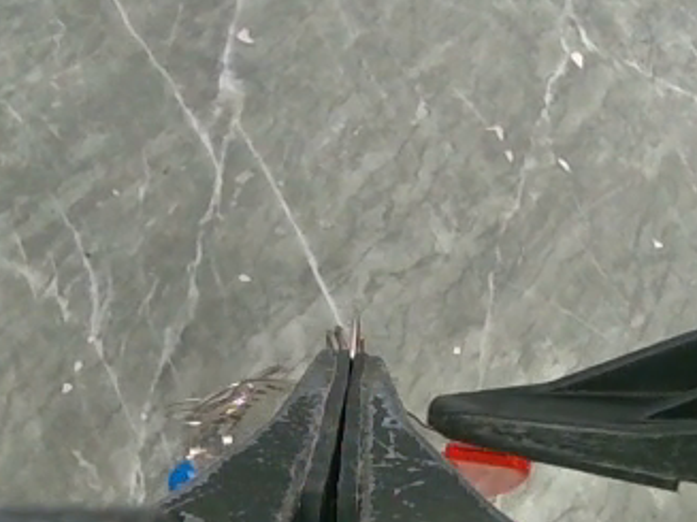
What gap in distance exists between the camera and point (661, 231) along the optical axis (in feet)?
1.49

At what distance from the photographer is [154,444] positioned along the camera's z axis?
366 millimetres

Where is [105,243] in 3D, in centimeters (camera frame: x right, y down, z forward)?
(-11.4, -0.8, 39.9)

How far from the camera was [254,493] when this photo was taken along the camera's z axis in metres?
0.09

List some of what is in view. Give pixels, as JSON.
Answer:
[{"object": "red tag", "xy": [484, 465]}]

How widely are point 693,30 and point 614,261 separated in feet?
0.59

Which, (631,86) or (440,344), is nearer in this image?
(440,344)

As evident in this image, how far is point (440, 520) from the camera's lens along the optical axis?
0.252ft

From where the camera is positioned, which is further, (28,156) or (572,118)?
(572,118)

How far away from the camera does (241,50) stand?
0.45m

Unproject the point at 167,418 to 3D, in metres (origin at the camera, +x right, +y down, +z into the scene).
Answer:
(-0.079, 0.070, 0.371)

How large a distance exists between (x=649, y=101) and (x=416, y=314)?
8.04 inches

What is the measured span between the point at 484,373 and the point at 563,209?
10.6 centimetres

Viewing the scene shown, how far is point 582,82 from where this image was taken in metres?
0.48

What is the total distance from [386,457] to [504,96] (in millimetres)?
403

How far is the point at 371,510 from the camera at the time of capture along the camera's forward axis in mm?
79

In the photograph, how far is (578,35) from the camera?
50.0 centimetres

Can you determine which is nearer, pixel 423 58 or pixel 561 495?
pixel 561 495
